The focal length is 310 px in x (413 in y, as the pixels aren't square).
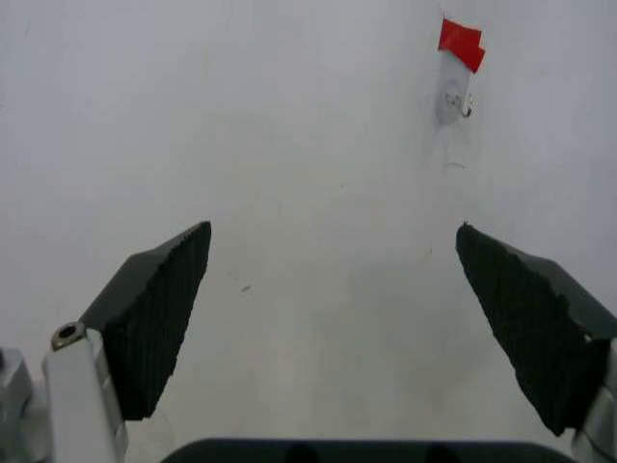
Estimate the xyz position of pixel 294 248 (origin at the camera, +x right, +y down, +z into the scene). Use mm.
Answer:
(-15, 13, 394)

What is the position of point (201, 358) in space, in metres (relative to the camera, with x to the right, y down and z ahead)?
(-0.136, 0.121, 0.409)

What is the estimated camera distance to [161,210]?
356 millimetres

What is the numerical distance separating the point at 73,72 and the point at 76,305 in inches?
7.64

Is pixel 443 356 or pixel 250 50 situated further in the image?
pixel 443 356

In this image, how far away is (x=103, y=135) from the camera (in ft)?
1.077

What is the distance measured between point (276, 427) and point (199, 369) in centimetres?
13.1

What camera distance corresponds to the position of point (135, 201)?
349 millimetres

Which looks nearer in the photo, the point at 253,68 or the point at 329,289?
the point at 253,68

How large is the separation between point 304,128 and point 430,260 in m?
0.220

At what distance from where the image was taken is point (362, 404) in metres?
0.470

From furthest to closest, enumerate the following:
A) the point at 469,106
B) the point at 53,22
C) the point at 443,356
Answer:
the point at 443,356, the point at 469,106, the point at 53,22

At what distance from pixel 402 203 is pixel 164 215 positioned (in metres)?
0.289

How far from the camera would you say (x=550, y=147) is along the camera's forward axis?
419 millimetres

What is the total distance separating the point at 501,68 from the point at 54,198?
0.525 metres

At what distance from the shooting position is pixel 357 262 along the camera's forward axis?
1.352ft

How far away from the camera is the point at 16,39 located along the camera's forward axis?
0.297 meters

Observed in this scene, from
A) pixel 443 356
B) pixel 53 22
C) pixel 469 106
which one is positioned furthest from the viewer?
pixel 443 356

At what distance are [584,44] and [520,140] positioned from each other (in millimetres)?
110

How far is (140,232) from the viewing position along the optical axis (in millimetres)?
358

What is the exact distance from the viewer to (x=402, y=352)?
0.459m

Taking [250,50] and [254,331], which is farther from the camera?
[254,331]

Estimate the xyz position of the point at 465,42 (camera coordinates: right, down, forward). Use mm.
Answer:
(186, -168, 365)
